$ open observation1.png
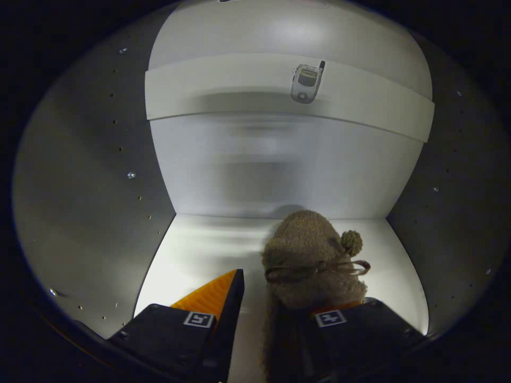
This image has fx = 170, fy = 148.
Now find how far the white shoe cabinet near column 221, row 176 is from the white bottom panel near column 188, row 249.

About 10.2 cm

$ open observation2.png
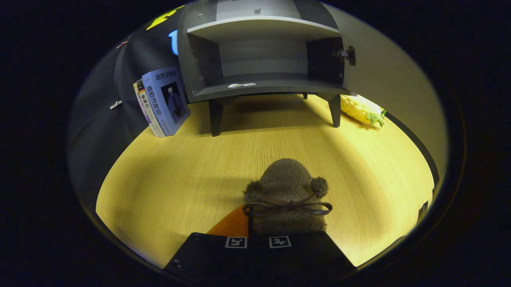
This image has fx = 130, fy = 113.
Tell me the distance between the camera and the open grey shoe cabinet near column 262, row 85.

About 22.2 cm

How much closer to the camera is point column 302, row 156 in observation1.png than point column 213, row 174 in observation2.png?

5.0 cm

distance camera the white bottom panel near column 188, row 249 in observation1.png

About 17.4 cm

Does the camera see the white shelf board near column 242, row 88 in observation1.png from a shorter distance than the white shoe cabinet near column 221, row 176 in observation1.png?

Yes

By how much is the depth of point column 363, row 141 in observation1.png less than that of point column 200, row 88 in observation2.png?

9.3 cm

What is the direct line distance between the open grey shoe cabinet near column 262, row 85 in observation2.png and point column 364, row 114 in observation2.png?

About 32.6 cm

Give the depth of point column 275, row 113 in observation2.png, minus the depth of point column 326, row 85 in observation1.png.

25.9 cm

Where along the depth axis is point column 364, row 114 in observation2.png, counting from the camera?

About 29.0 cm

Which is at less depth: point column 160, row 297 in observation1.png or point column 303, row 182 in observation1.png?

Point column 160, row 297 in observation1.png

